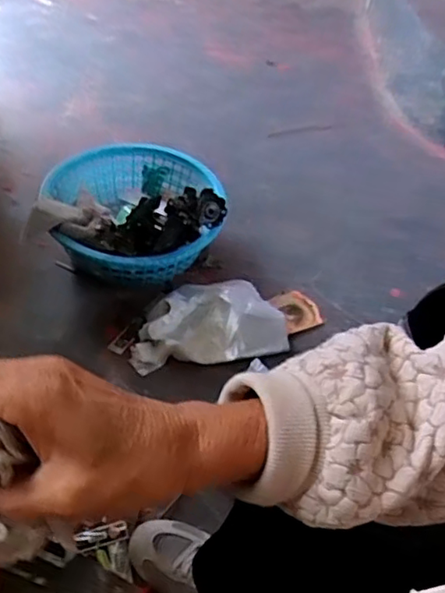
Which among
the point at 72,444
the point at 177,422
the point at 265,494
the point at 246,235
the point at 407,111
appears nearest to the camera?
the point at 72,444

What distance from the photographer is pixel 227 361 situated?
97.4cm

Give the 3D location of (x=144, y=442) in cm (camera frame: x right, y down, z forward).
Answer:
(-3.4, 6.3, 24.4)

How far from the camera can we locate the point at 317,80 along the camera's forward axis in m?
1.719

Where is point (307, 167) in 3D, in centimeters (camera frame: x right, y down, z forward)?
(17.9, -26.8, 140.4)

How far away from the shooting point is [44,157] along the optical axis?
135.6cm

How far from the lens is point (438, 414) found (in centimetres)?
28.7

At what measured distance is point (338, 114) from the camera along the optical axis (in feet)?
5.240

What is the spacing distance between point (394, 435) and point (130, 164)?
100.2cm

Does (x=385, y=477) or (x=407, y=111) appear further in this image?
(x=407, y=111)

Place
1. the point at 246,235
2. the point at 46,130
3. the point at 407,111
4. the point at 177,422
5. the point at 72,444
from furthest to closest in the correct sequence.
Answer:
the point at 407,111 > the point at 46,130 > the point at 246,235 > the point at 177,422 > the point at 72,444

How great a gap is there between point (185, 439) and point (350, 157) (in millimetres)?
1286

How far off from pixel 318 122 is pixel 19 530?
1420 mm

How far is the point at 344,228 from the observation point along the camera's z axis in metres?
1.264

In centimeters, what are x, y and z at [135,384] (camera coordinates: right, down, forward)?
(-14.4, 14.7, 94.7)

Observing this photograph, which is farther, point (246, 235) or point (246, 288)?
point (246, 235)

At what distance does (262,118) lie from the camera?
1.534 metres

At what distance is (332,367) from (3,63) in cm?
160.1

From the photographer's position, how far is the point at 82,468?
9.12 inches

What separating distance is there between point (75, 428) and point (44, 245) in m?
0.967

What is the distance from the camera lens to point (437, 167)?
146.1cm

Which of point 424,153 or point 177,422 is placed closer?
point 177,422

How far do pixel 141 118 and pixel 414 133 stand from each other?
2.146ft
